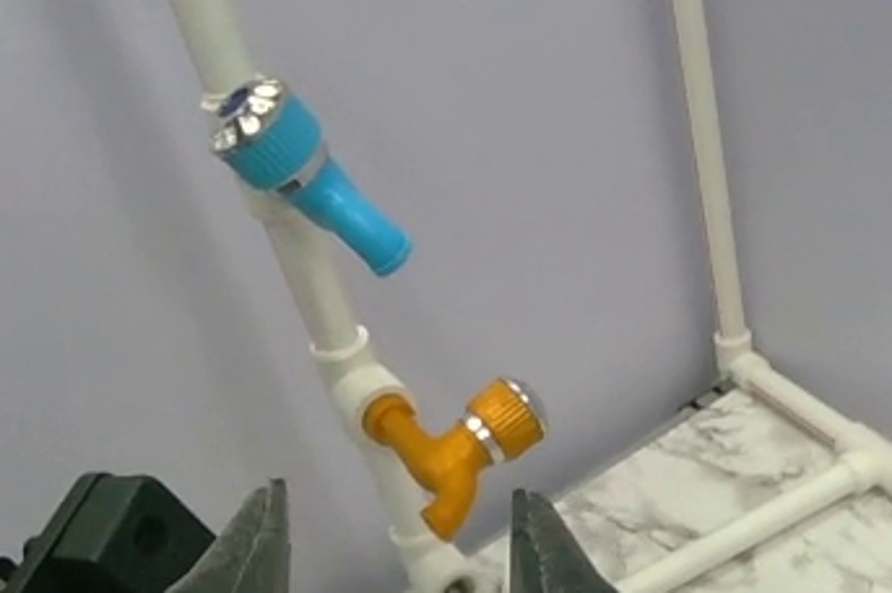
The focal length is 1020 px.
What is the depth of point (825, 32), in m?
0.688
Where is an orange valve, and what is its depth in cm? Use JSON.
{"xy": [505, 422], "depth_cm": 50.2}
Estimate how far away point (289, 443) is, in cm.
77.4
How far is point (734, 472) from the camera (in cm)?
87.3
